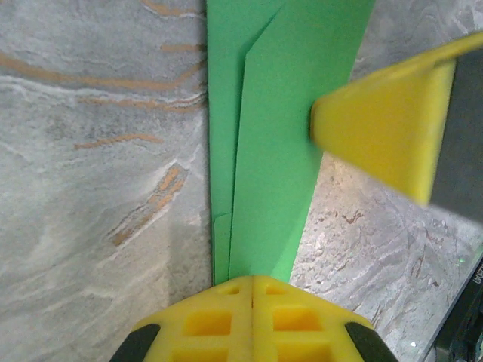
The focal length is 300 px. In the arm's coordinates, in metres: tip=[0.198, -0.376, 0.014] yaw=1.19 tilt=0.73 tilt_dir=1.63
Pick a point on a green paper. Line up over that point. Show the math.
Green paper: pixel (300, 59)
Going straight down, the gripper lands at: (245, 290)
Gap right in the picture: about 0.020 m
Gap up in the picture: about 0.071 m
Picture right, in the arm's axes = (cos(yaw), sin(yaw)) = (cos(1.19), sin(1.19)) = (0.372, 0.928)
Picture up, in the arm's axes = (-sin(yaw), cos(yaw)) = (-0.928, 0.372)
Move = gap right * picture right + gap up * picture up = 0.020 * (0.372, 0.928) + 0.071 * (-0.928, 0.372) = (-0.058, 0.045) m
Goal = tip + move = (0.198, -0.376) + (-0.058, 0.045) = (0.140, -0.331) m
Distance to move = sqrt((-0.058)^2 + 0.045^2) = 0.073 m
Lined up to begin with (within 0.02 m)? 0.073 >= 0.02, so no
